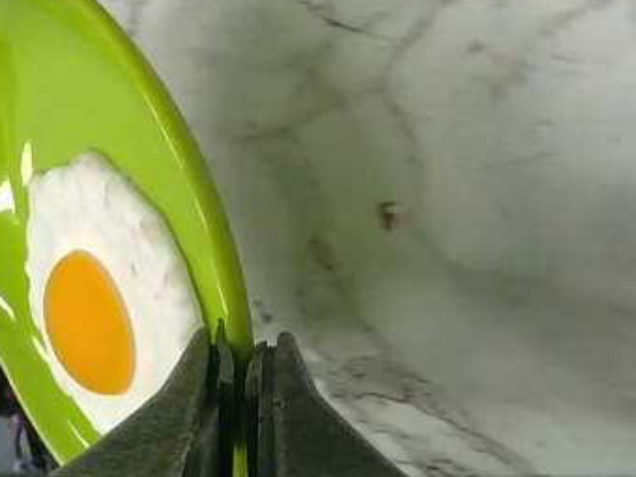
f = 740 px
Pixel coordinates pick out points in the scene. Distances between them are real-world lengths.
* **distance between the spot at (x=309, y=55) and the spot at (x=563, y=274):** 9 centimetres
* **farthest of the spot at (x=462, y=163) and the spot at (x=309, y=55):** the spot at (x=309, y=55)
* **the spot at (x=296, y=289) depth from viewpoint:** 24 centimetres
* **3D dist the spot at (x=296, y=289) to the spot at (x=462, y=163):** 9 centimetres
